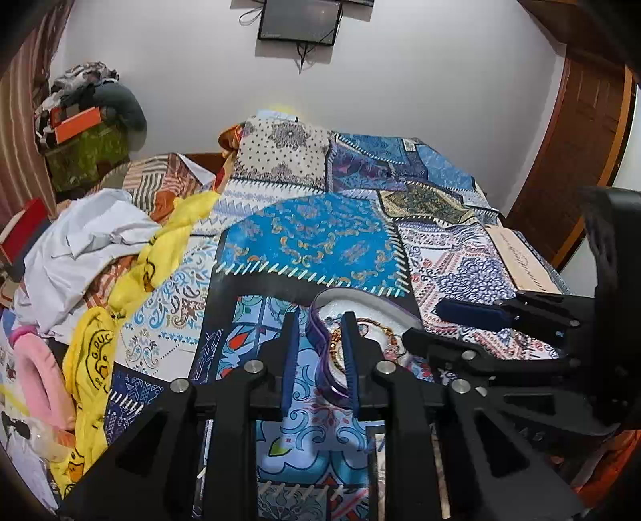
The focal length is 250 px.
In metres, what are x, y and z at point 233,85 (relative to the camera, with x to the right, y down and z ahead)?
(-0.493, -0.968, 1.064)

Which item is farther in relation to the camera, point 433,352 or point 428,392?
point 433,352

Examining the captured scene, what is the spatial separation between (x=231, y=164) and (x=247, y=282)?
446mm

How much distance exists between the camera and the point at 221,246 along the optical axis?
0.841 feet

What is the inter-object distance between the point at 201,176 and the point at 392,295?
817 millimetres

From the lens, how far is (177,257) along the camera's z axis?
0.321m

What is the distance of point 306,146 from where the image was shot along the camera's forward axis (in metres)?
0.560

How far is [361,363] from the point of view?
0.268 ft

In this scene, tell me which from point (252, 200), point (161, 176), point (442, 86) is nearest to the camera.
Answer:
point (252, 200)

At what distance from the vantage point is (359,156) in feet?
2.092

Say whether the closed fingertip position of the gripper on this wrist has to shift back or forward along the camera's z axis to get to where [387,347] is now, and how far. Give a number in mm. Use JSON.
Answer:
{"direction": "forward", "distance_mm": 59}

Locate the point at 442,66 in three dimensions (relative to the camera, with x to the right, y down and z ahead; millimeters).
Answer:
(749, -1187, 1038)

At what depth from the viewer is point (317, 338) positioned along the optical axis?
18.9cm

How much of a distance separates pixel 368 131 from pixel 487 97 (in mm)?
967

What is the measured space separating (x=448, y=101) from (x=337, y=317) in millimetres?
1680

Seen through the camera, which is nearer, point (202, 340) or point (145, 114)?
point (202, 340)

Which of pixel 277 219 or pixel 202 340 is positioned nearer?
pixel 202 340

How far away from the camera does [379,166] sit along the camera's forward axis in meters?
0.676

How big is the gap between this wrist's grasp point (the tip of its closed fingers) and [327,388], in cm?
6.7

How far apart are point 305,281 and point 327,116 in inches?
52.92

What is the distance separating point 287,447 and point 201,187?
2.866 feet

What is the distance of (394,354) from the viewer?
0.605ft

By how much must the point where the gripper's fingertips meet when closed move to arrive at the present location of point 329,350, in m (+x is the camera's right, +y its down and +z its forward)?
(0.006, 0.033, 0.043)

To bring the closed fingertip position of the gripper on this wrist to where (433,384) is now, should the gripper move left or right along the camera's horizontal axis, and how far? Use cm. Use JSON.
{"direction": "right", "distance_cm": 3.8}

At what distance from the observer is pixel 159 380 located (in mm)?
181

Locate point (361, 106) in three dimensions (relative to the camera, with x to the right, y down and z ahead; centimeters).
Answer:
(24.0, -90.2, 124.6)

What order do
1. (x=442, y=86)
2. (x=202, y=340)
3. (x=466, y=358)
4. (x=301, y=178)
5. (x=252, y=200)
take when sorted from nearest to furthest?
1. (x=466, y=358)
2. (x=202, y=340)
3. (x=252, y=200)
4. (x=301, y=178)
5. (x=442, y=86)
